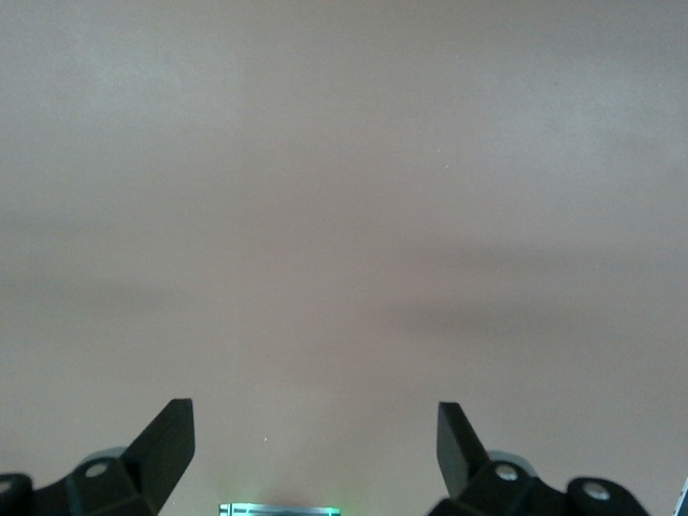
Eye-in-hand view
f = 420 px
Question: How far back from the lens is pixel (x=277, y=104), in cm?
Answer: About 51.0 centimeters.

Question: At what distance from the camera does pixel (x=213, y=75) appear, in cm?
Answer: It's about 49.8 centimeters away.

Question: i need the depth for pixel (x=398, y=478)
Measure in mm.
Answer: It's about 668 millimeters away.

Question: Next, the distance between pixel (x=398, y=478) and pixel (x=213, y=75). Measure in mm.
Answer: The distance is about 648 millimeters.

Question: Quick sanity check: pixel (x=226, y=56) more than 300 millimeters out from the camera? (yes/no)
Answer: Yes

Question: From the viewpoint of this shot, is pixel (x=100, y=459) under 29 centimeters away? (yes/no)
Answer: Yes

